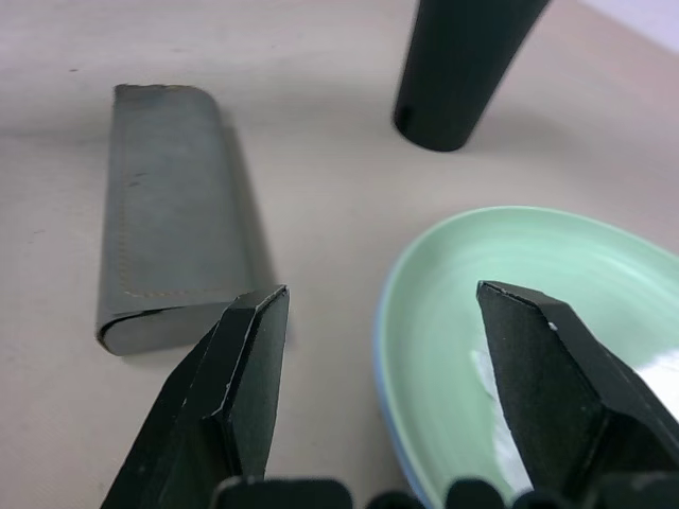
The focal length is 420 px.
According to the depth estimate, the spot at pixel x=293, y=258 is 19.9 cm from the camera.
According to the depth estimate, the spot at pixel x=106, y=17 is 31.4 cm from the camera.
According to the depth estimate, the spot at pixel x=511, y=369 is 8.6 cm from the camera.
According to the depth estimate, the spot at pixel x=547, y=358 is 7.3 cm from the camera.
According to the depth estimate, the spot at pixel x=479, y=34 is 22.1 cm from the camera.
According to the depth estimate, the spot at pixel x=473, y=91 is 24.9 cm from the camera.
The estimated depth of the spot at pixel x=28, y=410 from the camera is 13.5 cm.
